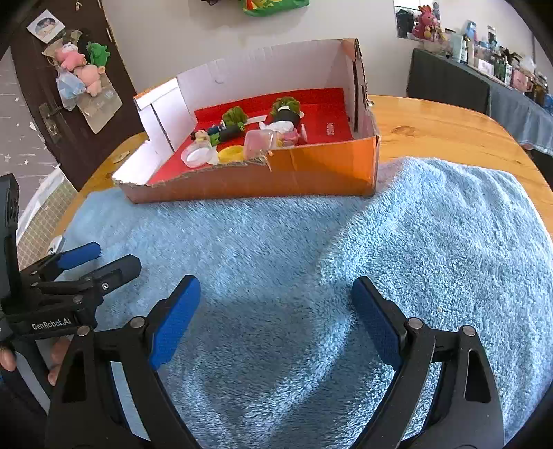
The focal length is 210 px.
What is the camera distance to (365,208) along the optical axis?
0.444ft

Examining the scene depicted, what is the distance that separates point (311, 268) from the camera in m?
0.132

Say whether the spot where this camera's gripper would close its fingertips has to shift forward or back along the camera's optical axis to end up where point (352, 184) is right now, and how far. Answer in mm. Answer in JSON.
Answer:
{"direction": "forward", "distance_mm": 20}

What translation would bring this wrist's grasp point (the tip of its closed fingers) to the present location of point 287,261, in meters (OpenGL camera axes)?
(0.007, 0.009, -0.009)

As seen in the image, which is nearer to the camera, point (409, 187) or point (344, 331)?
point (344, 331)

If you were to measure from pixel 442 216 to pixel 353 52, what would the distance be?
0.159 m

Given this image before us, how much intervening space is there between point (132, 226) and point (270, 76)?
0.912 ft

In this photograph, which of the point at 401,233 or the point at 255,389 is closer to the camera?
the point at 255,389

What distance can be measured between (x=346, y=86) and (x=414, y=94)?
1.030 m

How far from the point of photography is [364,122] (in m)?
0.165

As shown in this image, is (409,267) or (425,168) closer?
(409,267)

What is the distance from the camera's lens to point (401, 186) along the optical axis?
14.0cm

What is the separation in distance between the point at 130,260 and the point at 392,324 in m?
0.166

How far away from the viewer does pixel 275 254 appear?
5.67 inches

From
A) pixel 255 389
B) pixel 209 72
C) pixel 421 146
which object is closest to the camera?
pixel 255 389

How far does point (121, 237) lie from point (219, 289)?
153mm

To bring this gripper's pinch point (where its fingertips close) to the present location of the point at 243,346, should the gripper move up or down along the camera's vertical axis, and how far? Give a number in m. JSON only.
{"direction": "down", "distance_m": 0.036}

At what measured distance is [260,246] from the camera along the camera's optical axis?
15.1 cm

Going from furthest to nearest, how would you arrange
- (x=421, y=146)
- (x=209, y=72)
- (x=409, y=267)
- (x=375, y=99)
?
(x=375, y=99) → (x=209, y=72) → (x=421, y=146) → (x=409, y=267)

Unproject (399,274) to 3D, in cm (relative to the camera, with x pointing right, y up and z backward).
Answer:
(7.6, -3.3, -11.2)

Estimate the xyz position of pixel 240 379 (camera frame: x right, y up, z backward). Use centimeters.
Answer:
(-1.9, -8.8, -9.3)

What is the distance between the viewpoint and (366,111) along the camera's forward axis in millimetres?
154

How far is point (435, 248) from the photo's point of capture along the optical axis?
4.55 inches

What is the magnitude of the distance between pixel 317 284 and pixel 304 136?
163mm

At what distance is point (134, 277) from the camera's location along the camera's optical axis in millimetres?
132

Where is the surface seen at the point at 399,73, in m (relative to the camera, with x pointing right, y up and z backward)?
(0.709, 0.841, -0.842)

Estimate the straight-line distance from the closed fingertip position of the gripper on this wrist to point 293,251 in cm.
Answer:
2.3
